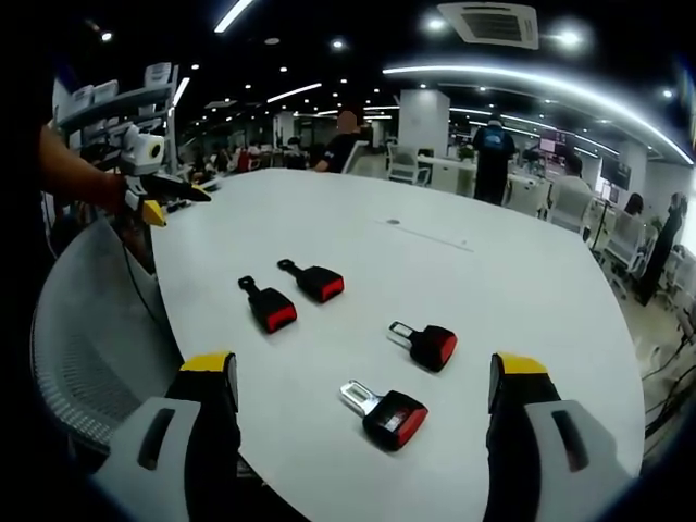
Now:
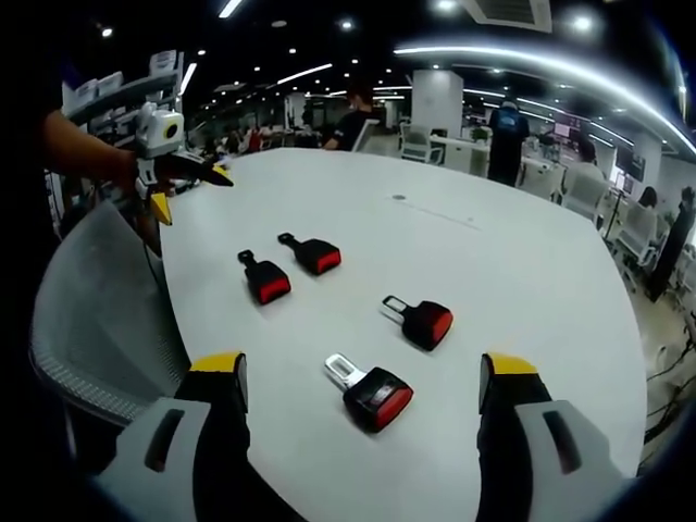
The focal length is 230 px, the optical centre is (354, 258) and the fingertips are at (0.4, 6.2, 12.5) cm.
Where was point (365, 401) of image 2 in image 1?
[385, 423]
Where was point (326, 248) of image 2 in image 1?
[329, 276]
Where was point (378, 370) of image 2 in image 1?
[394, 393]
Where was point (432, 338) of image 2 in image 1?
[440, 360]
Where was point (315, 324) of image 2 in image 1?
[326, 352]
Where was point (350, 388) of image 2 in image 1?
[369, 413]
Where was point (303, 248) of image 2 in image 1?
[306, 275]
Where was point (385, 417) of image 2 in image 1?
[404, 436]
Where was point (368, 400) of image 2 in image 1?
[387, 422]
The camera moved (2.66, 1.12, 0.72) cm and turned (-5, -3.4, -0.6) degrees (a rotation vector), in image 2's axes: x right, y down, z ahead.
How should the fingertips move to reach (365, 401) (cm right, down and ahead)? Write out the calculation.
Match in image 1: (385, 423)
Lens distortion: too large to triangulate
Depth: about 16.2 cm
Right of the camera: about 0.9 cm
Down from the camera: about 11.7 cm
From the fingertips = (right, down, depth) - fingertips = (0.9, 11.7, 16.2) - (0.4, 6.2, 12.5) = (0.5, 5.5, 3.7) cm
Would closing now pinch that exact spot? no
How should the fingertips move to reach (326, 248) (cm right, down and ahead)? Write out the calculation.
Match in image 1: (329, 276)
Lens distortion: small
With the camera's turn undone = (329, 276) rotated by (5, 3.4, 0.6) degrees = (343, 256)
Disparity in x = 343 - 326 = 17 px
Pixels from centre = 343 - 354 = -11 px
Depth = (focal length * move right - pixels from centre * move ahead) / disparity = (230 * 2.66 - (-11) * 0.72) / 17 = (611.8 - (-7.92)) / 17 = 619.72 / 17 = 36.5 cm
Right of the camera = (x - centre x) * depth / focal length = (326 - 354) * 36.5 / 230 = -4.4 cm
Down from the camera = (y - centre y) * depth / focal length = (248 - 258) * 36.5 / 230 = -1.6 cm
From the fingertips = (right, down, depth) - fingertips = (-4.4, -1.6, 36.5) - (0.4, 6.2, 12.5) = (-4.8, -7.8, 24.0) cm
Would closing now pinch that exact spot? no
